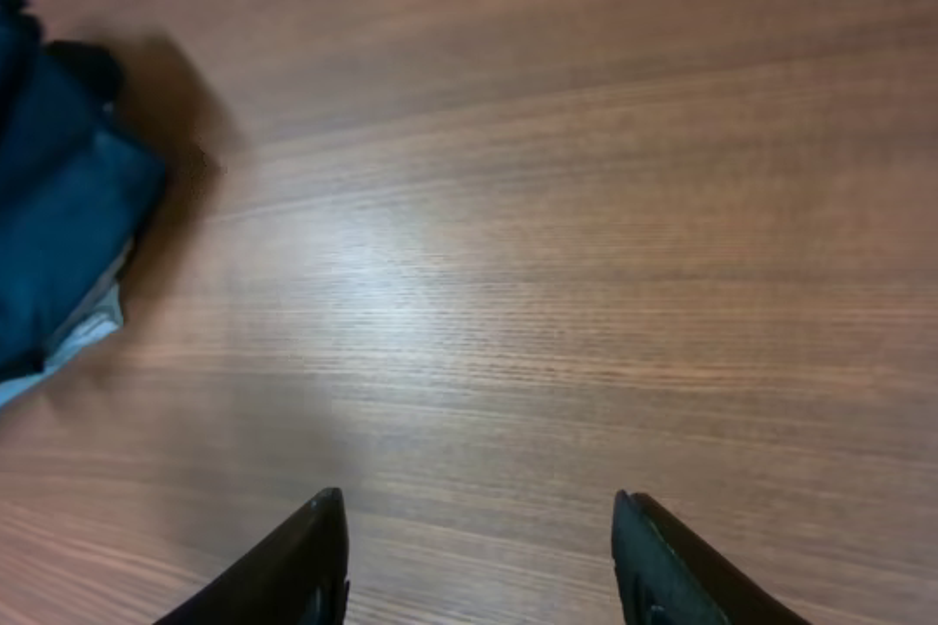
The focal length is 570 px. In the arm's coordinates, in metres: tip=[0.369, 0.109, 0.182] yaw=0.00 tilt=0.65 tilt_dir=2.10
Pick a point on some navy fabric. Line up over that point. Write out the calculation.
Navy fabric: pixel (52, 181)
Spot straight below the gripper: (634, 427)
Gap right in the image ~ -0.348 m
Gap up in the image ~ 0.144 m
Image right, in the arm's axes = (cos(yaw), sin(yaw)) = (cos(0.00), sin(0.00)) = (1.000, 0.000)
Image up, in the arm's axes = (-sin(yaw), cos(yaw)) = (0.000, 1.000)
Move = gap right * image right + gap up * image up = -0.348 * (1.000, 0.000) + 0.144 * (0.000, 1.000) = (-0.348, 0.144) m
Target = tip + move = (0.369, 0.109) + (-0.348, 0.144) = (0.021, 0.253) m
Length of the move = sqrt((-0.348)**2 + 0.144**2) = 0.377 m
Lined up to begin with (within 0.02 m)? 0.377 >= 0.02, so no
